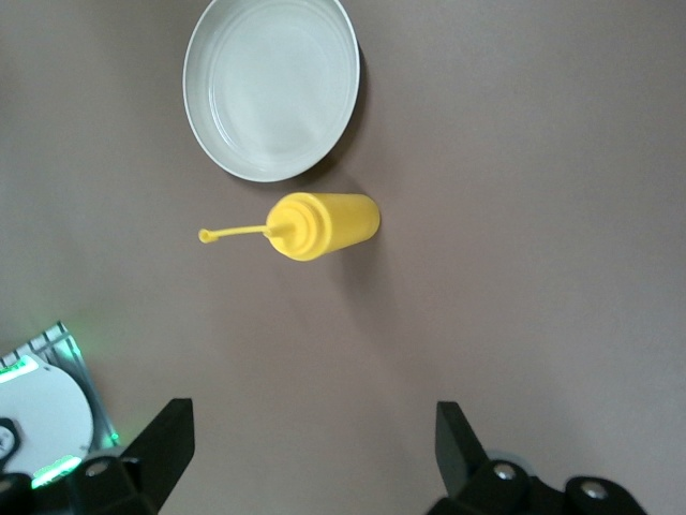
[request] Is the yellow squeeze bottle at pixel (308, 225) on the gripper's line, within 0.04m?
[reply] No
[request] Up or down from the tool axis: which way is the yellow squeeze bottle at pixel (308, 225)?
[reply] Up
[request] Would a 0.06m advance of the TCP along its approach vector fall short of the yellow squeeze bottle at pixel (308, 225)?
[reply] Yes
